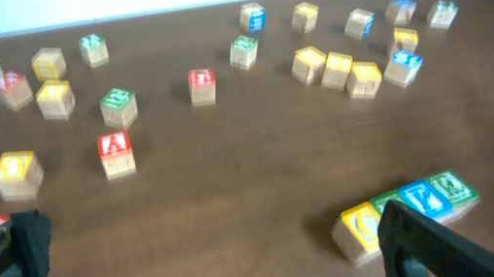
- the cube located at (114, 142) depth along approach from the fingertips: 198 mm
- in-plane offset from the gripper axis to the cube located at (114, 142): left by 90 mm, down by 91 mm
